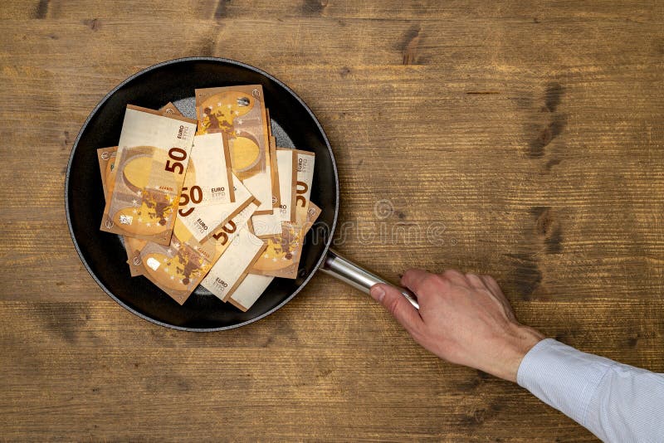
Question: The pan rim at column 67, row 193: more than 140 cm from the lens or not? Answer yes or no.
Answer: No

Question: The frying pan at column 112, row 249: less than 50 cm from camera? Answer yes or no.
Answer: No

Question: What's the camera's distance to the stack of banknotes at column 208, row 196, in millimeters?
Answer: About 637 mm.

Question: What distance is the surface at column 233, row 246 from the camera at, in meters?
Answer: It's 0.638 m away.

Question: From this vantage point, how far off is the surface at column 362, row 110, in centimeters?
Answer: Maybe 63.6 cm.

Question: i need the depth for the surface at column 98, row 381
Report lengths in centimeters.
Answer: The surface at column 98, row 381 sits about 63.3 cm away.

